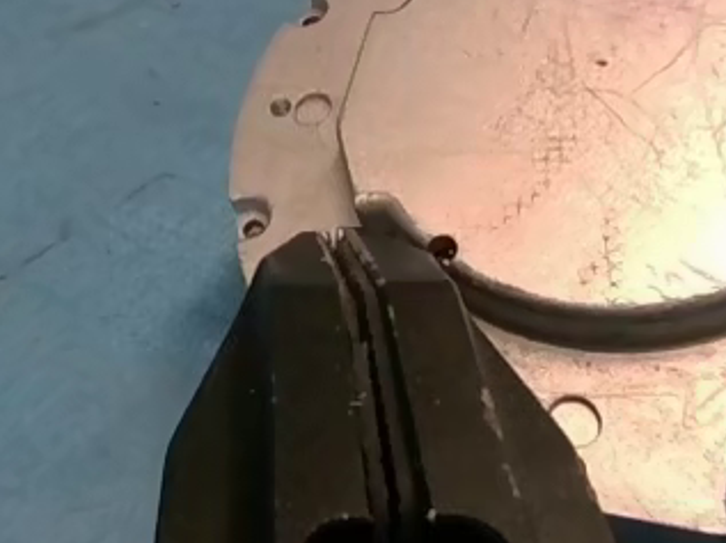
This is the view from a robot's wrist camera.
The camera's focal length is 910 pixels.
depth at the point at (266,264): 89 mm
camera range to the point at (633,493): 91 mm
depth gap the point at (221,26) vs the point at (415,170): 86 mm
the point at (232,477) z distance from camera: 67 mm
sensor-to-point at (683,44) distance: 114 mm
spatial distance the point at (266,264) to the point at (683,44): 62 mm
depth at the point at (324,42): 130 mm
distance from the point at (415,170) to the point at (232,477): 53 mm
